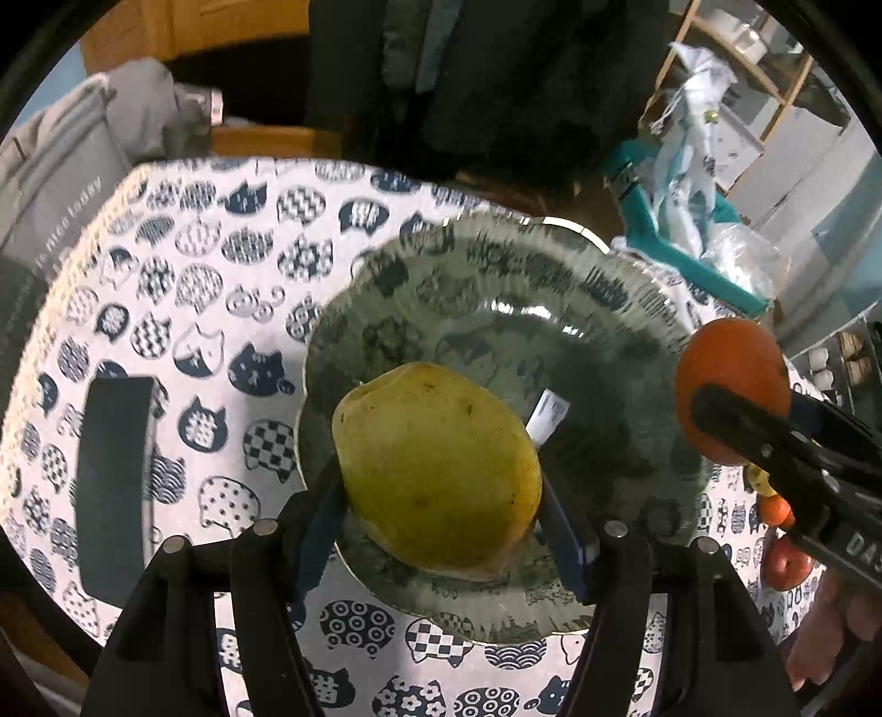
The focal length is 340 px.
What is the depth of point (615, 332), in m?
0.237
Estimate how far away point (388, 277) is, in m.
0.222
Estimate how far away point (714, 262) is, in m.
0.381
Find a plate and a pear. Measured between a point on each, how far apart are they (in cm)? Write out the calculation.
Plate: pixel (618, 287), depth ≈ 25.0 cm
Pear: pixel (435, 463), depth ≈ 8.0 cm
Offset across the image ≈ 17.8 cm
Depth offset = 25.0 − 8.0 = 17.0 cm
Straight-line distance = √(offset across the image² + depth offset²) = √(17.8² + 17.0²) = 24.6 cm
